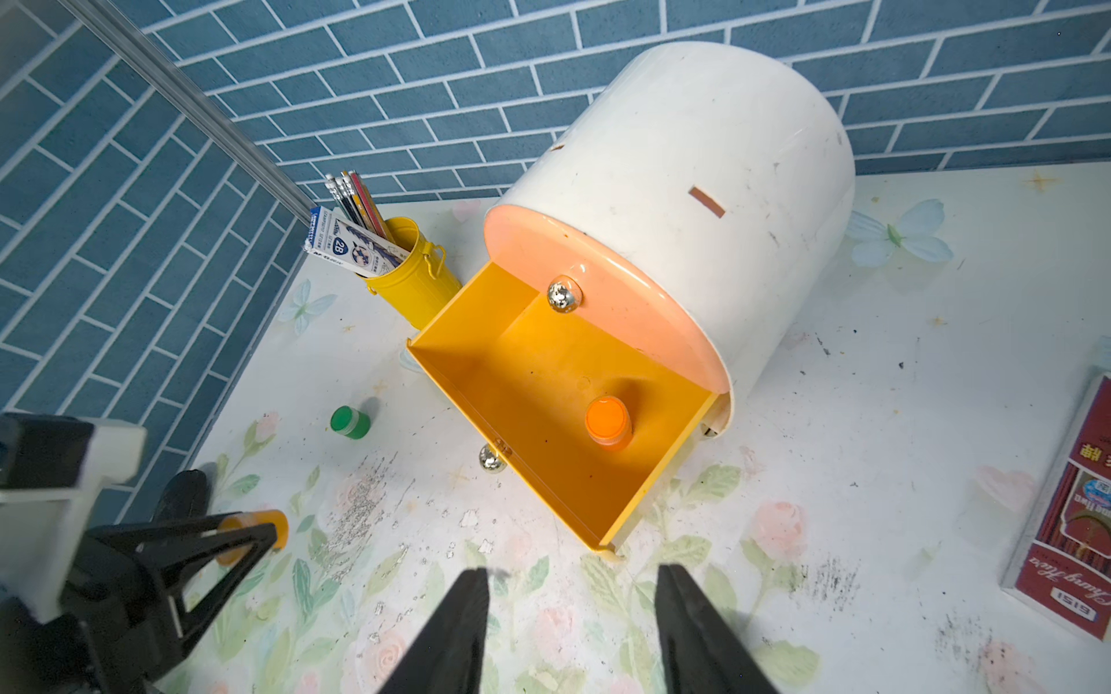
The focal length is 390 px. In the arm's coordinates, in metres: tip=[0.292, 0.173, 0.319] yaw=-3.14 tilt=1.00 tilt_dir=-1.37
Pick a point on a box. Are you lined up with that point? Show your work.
Box: pixel (341, 242)
Going straight down, the gripper lands at: (660, 590)
Offset right in the image ≈ -0.298 m
Offset up in the image ≈ 0.309 m
Image right, in the arm's axes = (cos(yaw), sin(yaw)) = (cos(-3.14), sin(-3.14)) = (-1.000, -0.002)
Image up, in the arm's axes = (-sin(yaw), cos(yaw)) = (0.002, -1.000)
Move = offset right × image right + offset up × image up = -0.298 × (-1.000, -0.002) + 0.309 × (0.002, -1.000) = (0.299, -0.308) m
New position = tip + move = (0.292, 0.173) + (0.299, -0.308) = (0.591, -0.135) m
Distance to move = √(0.299² + (-0.308)²) = 0.429 m
Lined up (within 0.02 m)? 0.429 ≥ 0.02, so no
